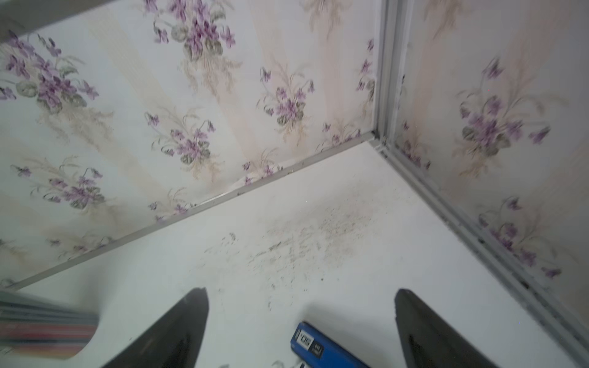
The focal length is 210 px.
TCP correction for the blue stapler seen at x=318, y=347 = Right 3.0 centimeters; down 19.9 centimeters.
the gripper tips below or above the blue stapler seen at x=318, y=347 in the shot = Above.
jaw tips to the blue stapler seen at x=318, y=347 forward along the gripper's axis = 8.3 centimeters.
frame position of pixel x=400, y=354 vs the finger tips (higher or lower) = Lower.
